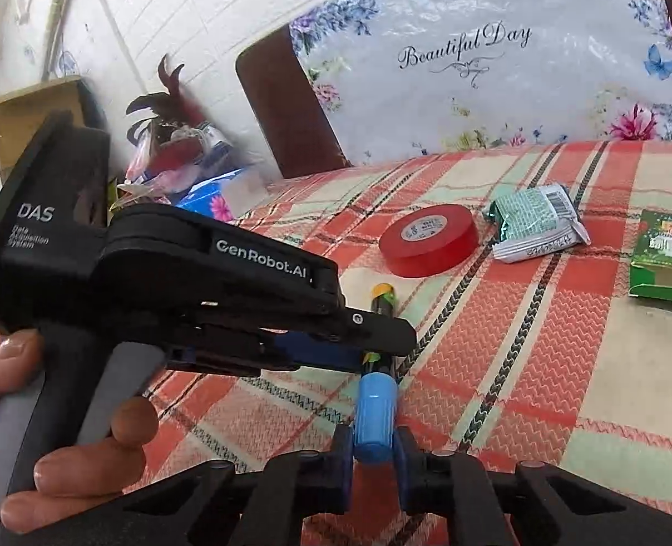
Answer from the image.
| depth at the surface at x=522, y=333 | 18.9 centimetres |
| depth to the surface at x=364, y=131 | 56.5 centimetres |
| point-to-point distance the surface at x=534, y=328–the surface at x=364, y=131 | 44.5 centimetres |
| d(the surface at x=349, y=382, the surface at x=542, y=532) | 16.0 centimetres |
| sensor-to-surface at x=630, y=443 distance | 11.6 centimetres |
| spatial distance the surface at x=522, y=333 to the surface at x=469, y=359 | 3.1 centimetres |
